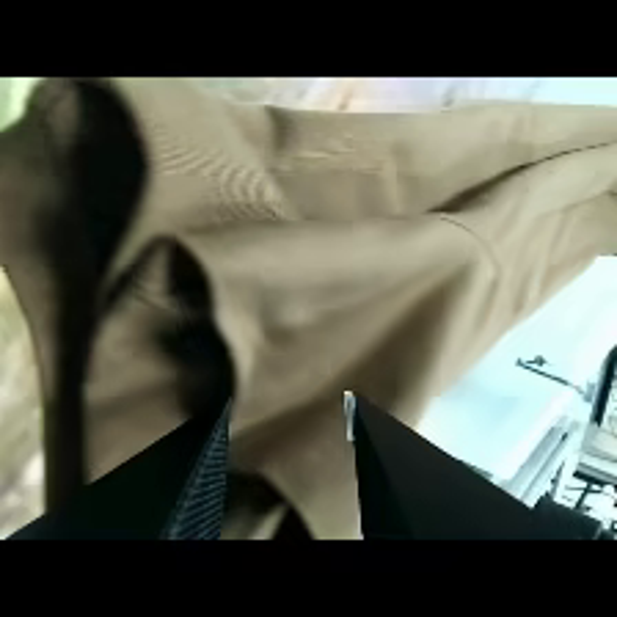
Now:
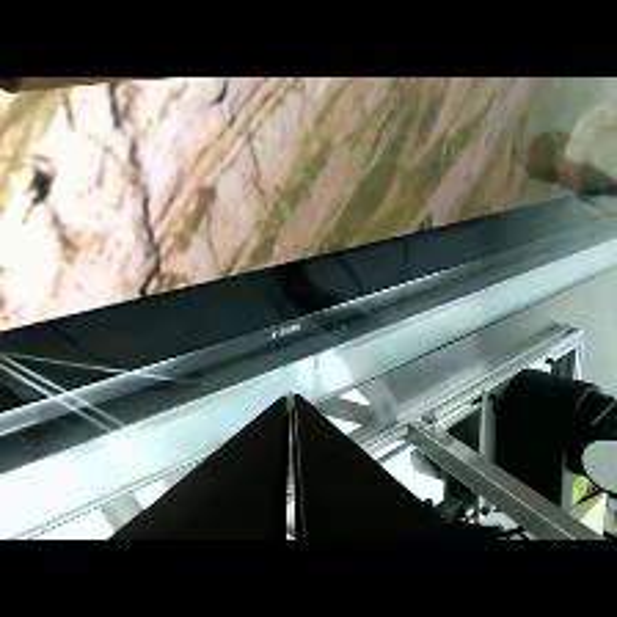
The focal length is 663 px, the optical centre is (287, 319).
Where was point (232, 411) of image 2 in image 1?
out of view
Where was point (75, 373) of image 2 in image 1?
out of view
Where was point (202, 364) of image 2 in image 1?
out of view
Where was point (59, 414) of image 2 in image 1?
out of view
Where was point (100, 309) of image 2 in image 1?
out of view
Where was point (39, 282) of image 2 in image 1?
out of view
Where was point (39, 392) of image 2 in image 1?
out of view
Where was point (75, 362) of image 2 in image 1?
out of view
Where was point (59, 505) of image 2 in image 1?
out of view
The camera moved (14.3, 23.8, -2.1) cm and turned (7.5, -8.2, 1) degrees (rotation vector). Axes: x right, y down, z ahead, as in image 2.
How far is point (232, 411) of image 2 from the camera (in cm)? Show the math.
Same point in image 1: out of view, so can't triangulate
Estimated depth ~ 43.0 cm
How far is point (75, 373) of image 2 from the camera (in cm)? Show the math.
Same point in image 1: out of view, so can't triangulate
Estimated depth ~ 36.8 cm
